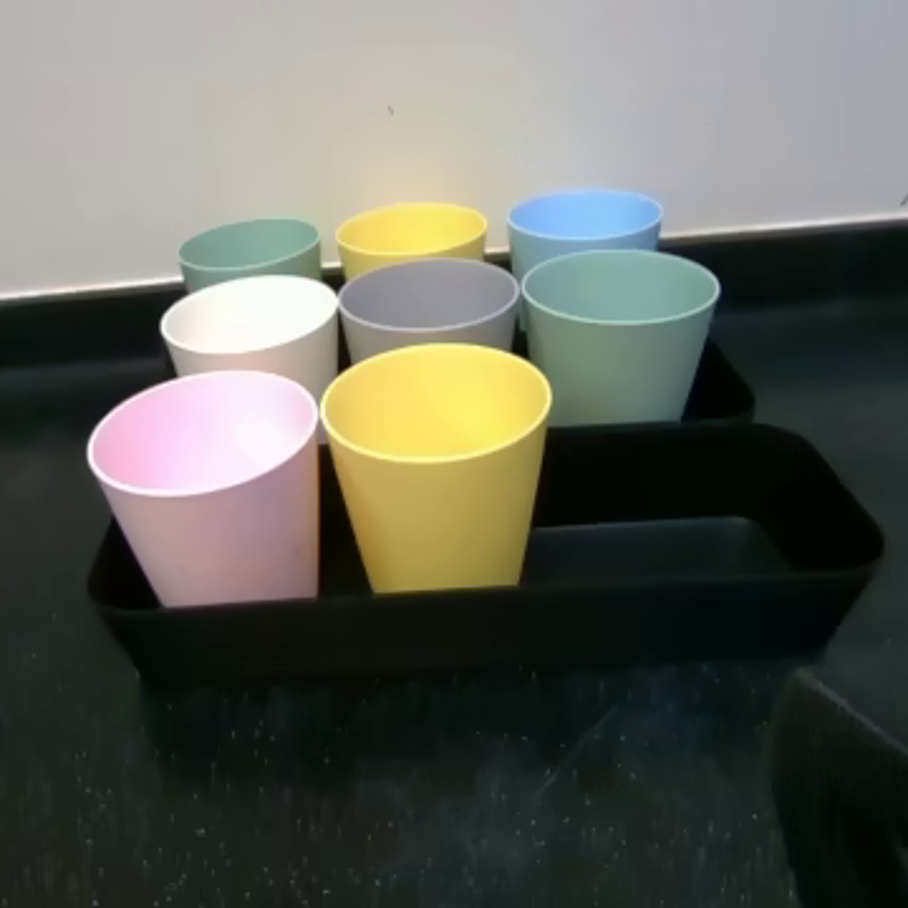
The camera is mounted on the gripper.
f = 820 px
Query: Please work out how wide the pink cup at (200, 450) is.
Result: Somewhere near 3in.
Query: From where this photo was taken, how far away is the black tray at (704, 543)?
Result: Close to 12in.
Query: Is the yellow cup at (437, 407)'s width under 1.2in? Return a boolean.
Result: False
